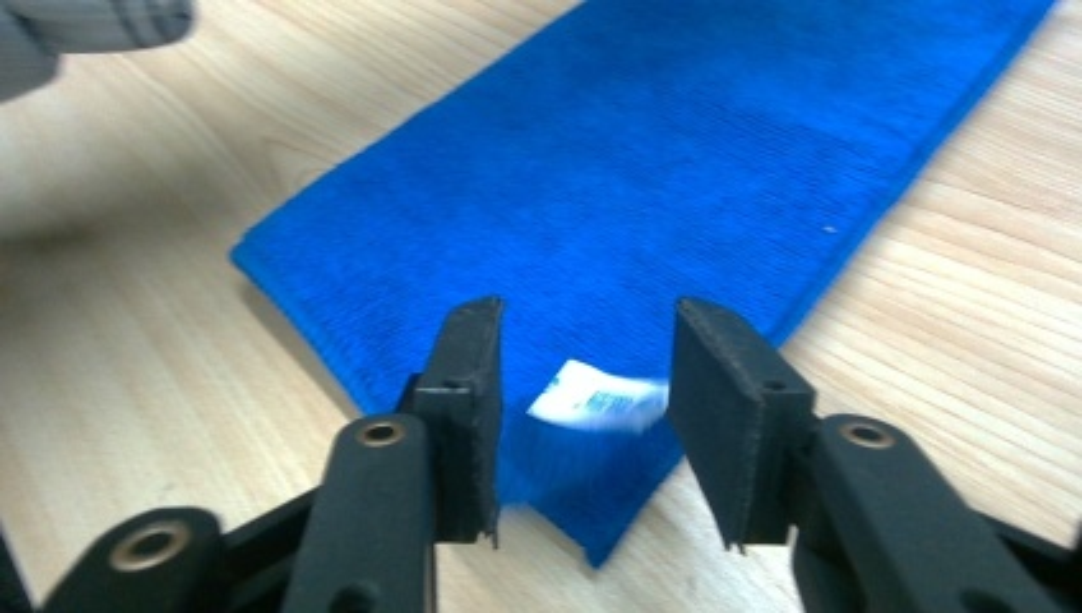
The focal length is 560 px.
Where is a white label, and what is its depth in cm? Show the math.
Position in the image: (595, 394)
Opposite edges: (592, 431), (604, 373)
Span in pixels = sqrt((604 - 592)^2 + (431 - 373)^2) = 59 px
Actual span ≈ 1.6 cm
Distance from the camera = focal length * actual span / span in pixels = 560 * 1.6 / 59 = 15.2 cm
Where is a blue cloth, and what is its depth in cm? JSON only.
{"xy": [664, 192], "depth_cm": 18.3}
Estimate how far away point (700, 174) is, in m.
0.185
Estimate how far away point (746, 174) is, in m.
0.183
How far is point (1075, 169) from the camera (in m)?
0.178
